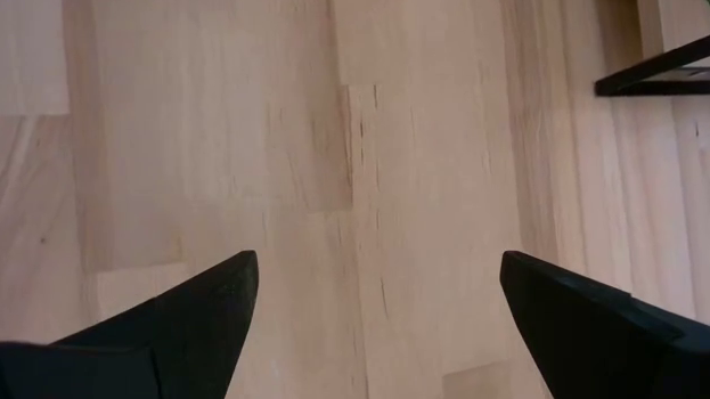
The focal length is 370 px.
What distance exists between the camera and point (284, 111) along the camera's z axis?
205 mm

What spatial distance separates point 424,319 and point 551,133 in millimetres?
152

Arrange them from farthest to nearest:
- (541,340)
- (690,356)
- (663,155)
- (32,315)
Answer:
(663,155)
(32,315)
(541,340)
(690,356)

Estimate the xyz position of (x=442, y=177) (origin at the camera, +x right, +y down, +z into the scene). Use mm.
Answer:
(54, -14, 228)

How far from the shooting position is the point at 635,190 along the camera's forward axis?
26.7 centimetres

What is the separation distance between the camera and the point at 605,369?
69 mm

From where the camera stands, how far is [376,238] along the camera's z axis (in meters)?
0.215

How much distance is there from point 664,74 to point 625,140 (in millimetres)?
54

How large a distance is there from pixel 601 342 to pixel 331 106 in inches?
6.88

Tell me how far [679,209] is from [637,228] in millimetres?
44

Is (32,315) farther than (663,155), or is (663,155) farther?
(663,155)

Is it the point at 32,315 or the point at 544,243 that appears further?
the point at 544,243

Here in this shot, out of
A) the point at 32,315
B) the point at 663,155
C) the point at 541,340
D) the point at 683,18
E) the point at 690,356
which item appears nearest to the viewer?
the point at 690,356

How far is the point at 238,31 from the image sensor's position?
20.1 cm

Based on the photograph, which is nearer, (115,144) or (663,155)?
(115,144)

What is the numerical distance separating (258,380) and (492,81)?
22.9 centimetres

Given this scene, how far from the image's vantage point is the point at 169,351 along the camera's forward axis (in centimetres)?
6.2

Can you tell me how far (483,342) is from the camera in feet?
0.755

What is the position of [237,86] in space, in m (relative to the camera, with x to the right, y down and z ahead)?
(-0.064, -0.062, 0.200)

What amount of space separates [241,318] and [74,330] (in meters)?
0.139

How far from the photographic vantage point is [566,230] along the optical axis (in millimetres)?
250

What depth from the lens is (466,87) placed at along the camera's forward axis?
0.774 feet

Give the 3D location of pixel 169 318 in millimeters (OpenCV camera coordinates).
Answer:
(-33, 21, 65)
